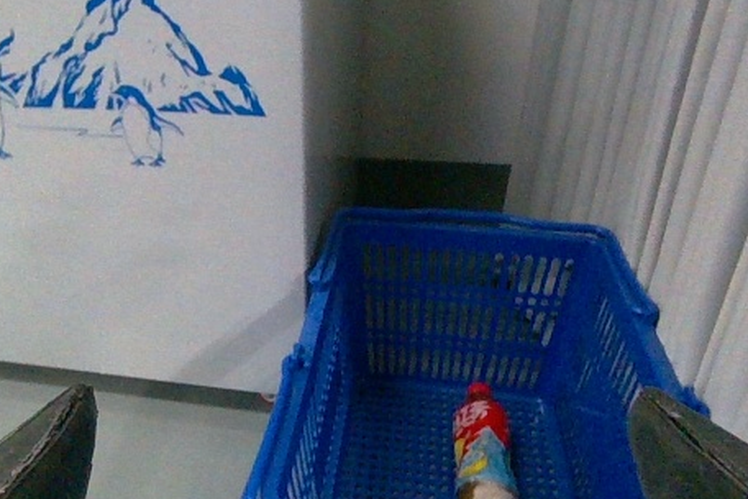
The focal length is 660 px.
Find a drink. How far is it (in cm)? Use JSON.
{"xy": [486, 475], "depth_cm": 65.5}
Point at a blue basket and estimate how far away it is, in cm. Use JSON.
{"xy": [299, 404], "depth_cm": 52.8}
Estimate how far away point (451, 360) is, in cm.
82.1
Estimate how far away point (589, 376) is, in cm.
66.6
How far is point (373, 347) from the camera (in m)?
0.826
